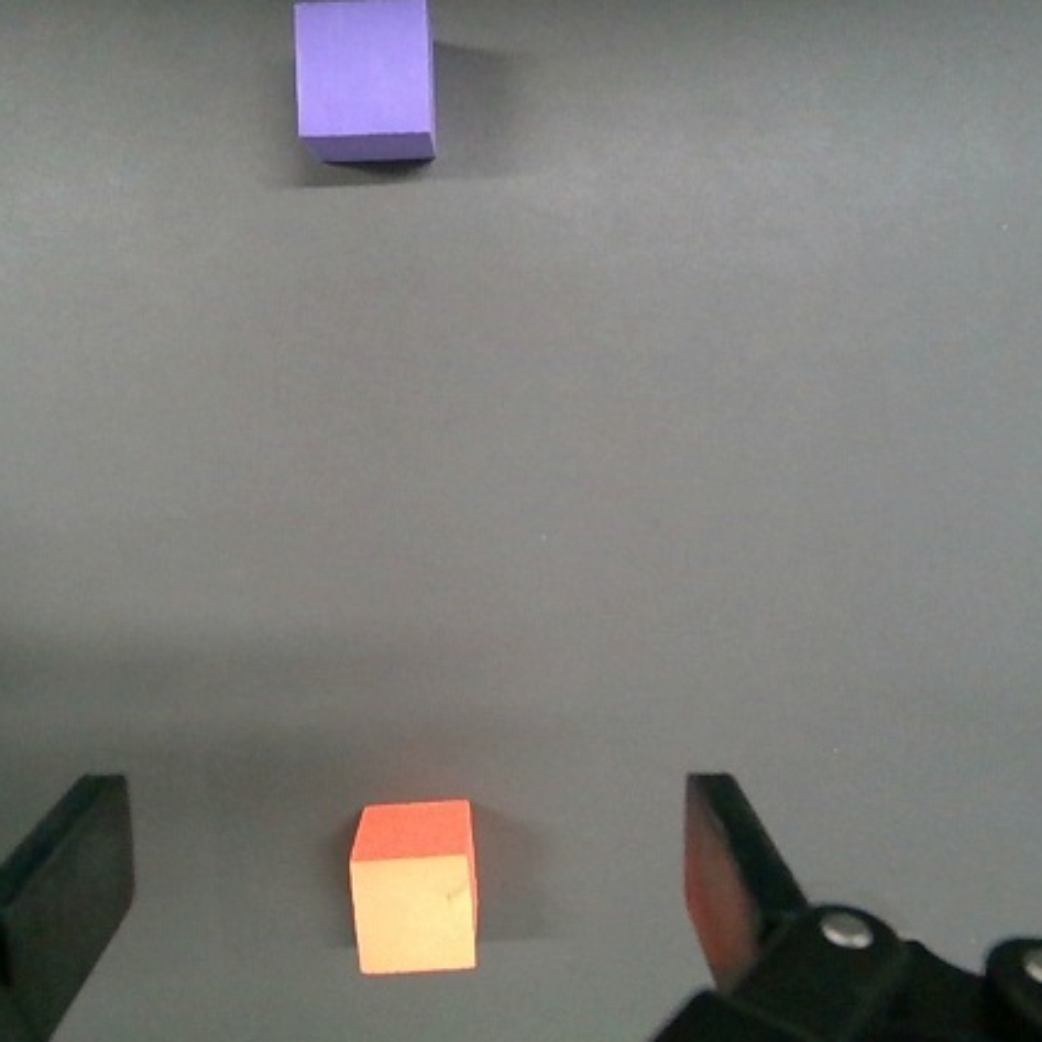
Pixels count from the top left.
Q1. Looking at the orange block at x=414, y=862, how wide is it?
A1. The real-world width of the orange block at x=414, y=862 is close to 6.3 cm.

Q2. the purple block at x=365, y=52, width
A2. In reality, the purple block at x=365, y=52 is 6.3 cm wide.

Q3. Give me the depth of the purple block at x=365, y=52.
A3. In camera coordinates, the purple block at x=365, y=52 has a depth of 43.9 cm.

